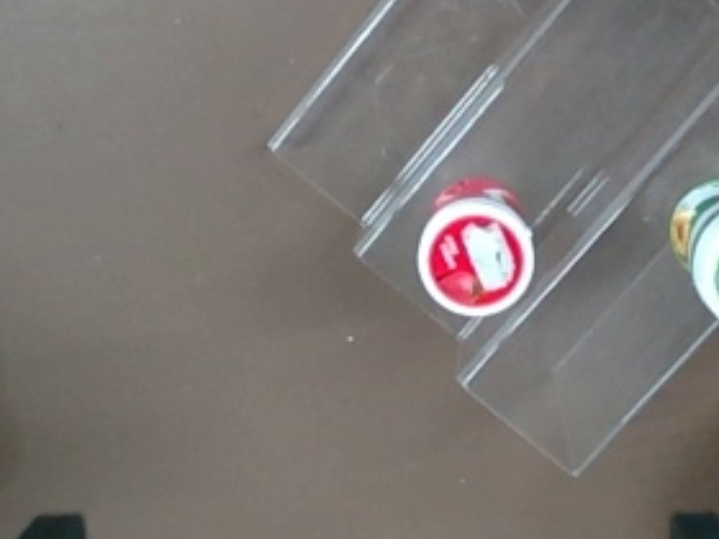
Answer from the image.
Operator: If you measured from the camera, would the surface at (478, 232) or the surface at (535, 21) be closer?
Robot: the surface at (478, 232)
Operator: What's the depth of the surface at (327, 263) in this frame? Give it in cm. Roughly is fine. Spell it out.
Robot: sixty-five centimetres
Operator: Does the surface at (26, 265) appear closer to the camera than the surface at (612, 409) in this picture? Reply YES or NO.
Robot: NO
